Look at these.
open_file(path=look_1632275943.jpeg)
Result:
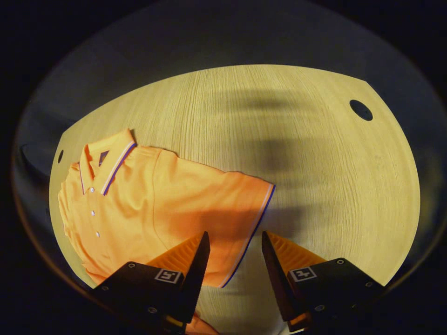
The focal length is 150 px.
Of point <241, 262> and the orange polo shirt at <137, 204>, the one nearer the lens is point <241, 262>.
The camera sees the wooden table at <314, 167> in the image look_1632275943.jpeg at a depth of 5.9 inches.
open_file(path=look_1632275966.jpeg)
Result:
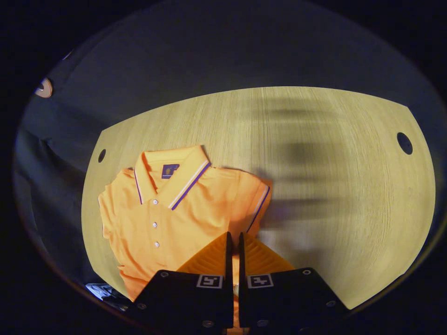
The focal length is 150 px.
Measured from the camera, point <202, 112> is 11.5 inches away.
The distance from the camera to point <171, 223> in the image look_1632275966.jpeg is 8.5 inches.
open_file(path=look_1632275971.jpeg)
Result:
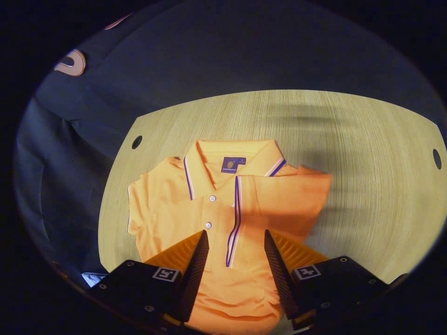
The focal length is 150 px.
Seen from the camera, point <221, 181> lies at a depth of 9.3 inches.
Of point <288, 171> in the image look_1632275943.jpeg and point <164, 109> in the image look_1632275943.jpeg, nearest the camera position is point <288, 171> in the image look_1632275943.jpeg.
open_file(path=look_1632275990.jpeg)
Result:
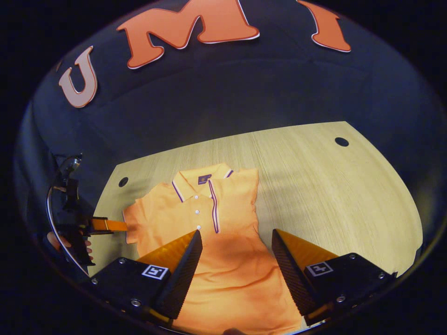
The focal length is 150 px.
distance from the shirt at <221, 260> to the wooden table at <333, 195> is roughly 11.5 inches
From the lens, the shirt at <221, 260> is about 9.0 inches away.
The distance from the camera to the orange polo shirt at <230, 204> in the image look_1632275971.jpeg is 8.1 inches.
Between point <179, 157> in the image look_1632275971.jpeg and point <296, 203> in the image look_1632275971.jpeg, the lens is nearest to point <296, 203> in the image look_1632275971.jpeg.
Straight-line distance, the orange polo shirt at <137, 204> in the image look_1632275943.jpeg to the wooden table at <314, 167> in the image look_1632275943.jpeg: 8.8 inches.
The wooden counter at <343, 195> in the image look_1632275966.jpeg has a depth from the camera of 6.1 inches.
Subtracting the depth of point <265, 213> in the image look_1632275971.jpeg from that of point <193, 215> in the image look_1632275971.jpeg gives 1.7 inches.
